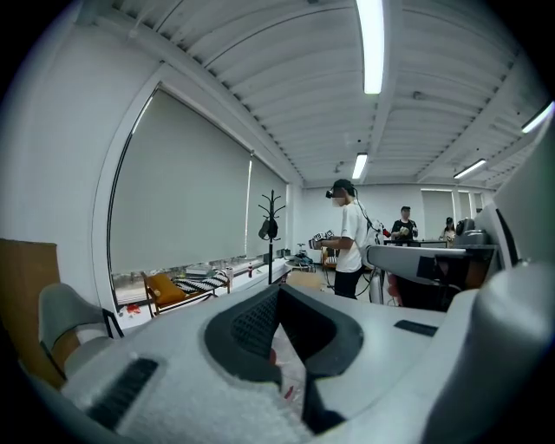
(1) the depth at the surface at (238, 116)? Reply in plain English.
Solution: Along the camera's viewing axis, the surface at (238, 116) is 1.47 meters out.
(2) Figure out the depth difference between the surface at (389, 201) and the closer surface at (360, 170)
Reply in plain English.
Solution: The offset in depth of the surface at (389, 201) relative to the surface at (360, 170) is 0.77 meters.
(3) Please tell me the depth of the surface at (249, 212) as seen from the camera. Reply in plain English.
Solution: The picture puts the surface at (249, 212) at a depth of 2.16 meters.
(4) Between the surface at (231, 243) and the surface at (187, 127), which is nearer the lens? Reply in plain English.
Solution: Out of the surface at (187, 127) and the surface at (231, 243), closest to the camera is the surface at (187, 127).
(5) how about the surface at (205, 146), is it farther than 0.8 meters from the camera
Answer yes or no.
Solution: yes
